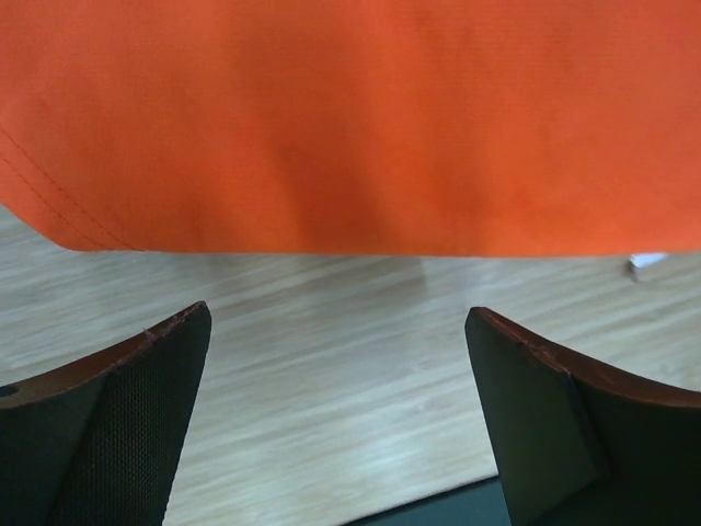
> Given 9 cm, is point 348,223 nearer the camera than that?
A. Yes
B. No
B
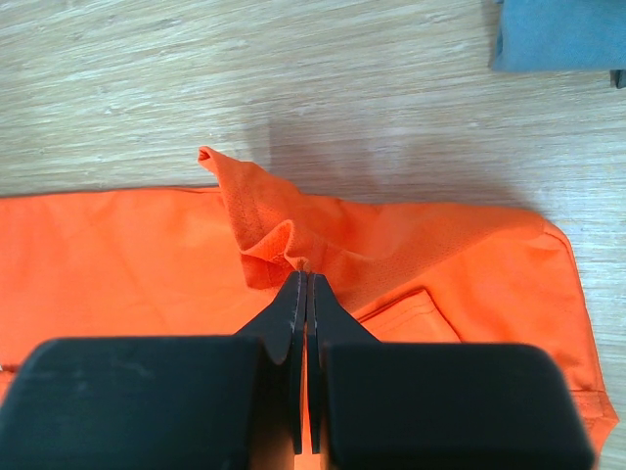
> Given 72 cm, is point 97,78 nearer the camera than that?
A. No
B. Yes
B
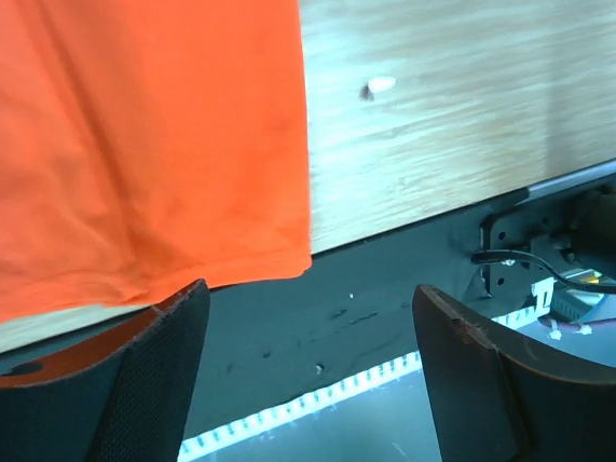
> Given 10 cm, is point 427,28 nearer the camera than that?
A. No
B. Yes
A
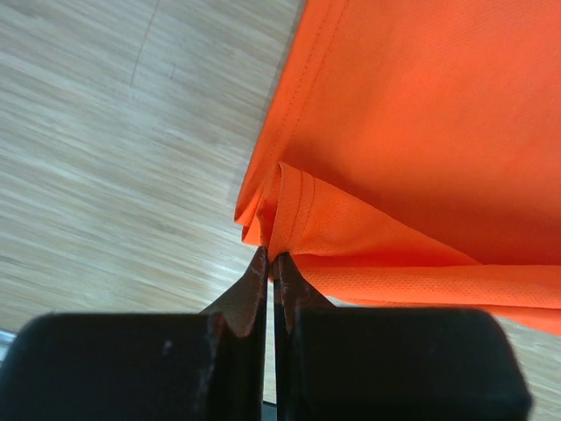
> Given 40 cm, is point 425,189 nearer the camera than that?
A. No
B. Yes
B
